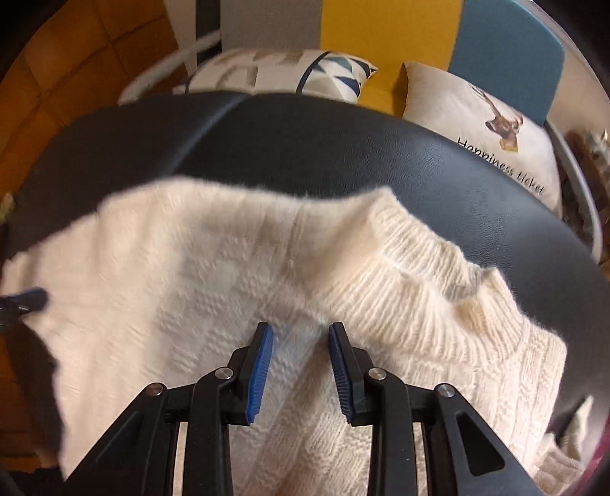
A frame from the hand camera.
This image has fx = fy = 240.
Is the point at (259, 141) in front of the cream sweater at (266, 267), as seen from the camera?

nope

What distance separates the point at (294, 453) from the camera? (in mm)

95

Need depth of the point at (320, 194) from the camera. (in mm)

181

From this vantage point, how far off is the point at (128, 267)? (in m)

0.140

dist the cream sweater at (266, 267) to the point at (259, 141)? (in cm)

14.3

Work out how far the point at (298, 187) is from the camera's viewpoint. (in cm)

18.5

